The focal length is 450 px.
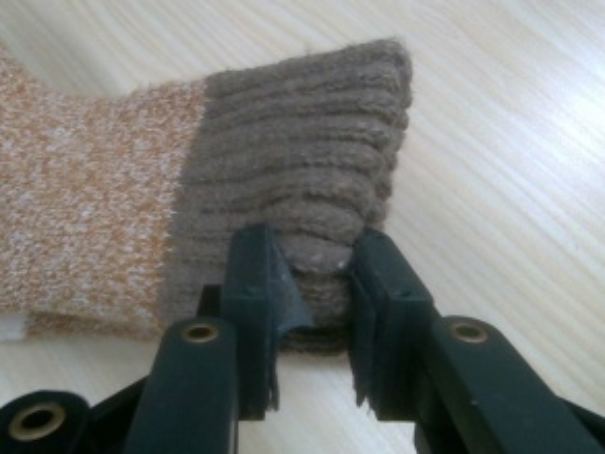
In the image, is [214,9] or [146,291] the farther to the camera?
[214,9]

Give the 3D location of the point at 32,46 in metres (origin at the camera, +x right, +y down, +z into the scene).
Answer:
(-0.165, -0.111, 0.261)

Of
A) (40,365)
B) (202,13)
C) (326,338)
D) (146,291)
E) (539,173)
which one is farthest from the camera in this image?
(202,13)

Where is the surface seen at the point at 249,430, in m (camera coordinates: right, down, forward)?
(-0.022, 0.083, 0.182)

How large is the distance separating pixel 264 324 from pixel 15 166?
0.134 metres

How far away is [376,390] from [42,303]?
117 mm

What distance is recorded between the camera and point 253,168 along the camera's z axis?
124mm

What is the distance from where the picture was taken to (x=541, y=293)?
0.219m

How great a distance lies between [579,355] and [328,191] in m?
0.172

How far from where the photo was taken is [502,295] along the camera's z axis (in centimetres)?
21.7

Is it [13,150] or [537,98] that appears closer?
[13,150]

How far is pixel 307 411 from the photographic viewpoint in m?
0.187

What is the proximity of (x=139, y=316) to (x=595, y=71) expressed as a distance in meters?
0.295

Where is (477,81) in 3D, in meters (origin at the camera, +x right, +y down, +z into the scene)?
(0.102, -0.085, 0.272)

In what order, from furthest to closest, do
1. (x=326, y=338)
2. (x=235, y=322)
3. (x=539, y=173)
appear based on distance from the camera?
(x=539, y=173) → (x=326, y=338) → (x=235, y=322)

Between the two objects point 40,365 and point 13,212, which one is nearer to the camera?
point 13,212

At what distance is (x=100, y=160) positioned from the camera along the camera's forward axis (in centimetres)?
15.7

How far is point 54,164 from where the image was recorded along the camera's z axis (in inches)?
6.20

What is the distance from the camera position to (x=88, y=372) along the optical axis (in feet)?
0.606

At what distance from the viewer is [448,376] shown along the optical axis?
65 millimetres

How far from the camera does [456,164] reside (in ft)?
0.807

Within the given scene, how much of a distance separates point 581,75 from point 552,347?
0.555ft

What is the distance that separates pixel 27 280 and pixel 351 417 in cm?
13.5
